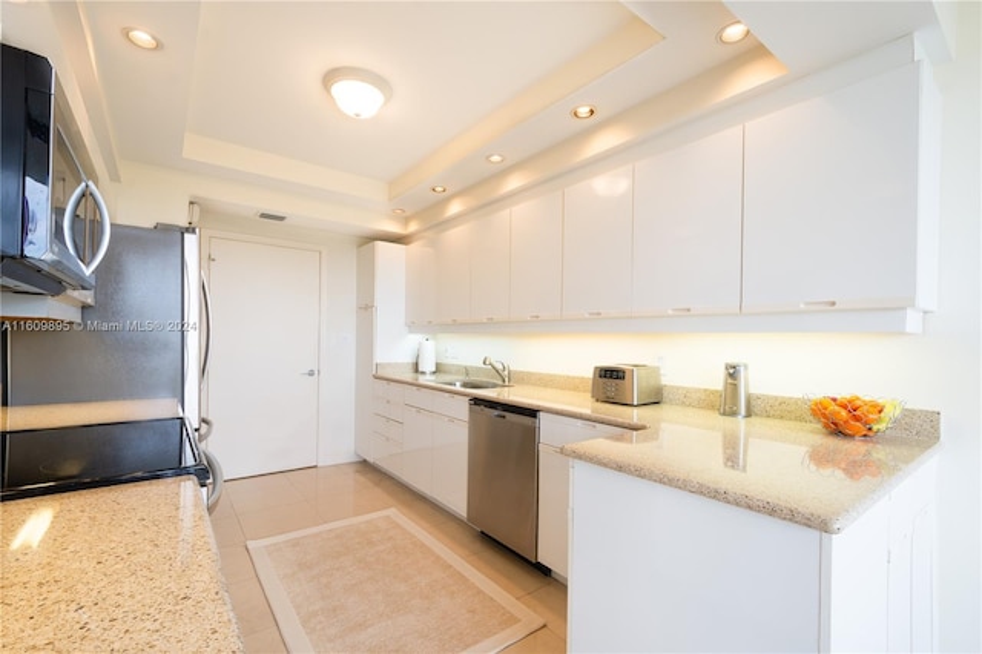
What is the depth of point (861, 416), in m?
1.598
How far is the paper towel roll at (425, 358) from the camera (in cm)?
426.6
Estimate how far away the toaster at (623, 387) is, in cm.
239.6
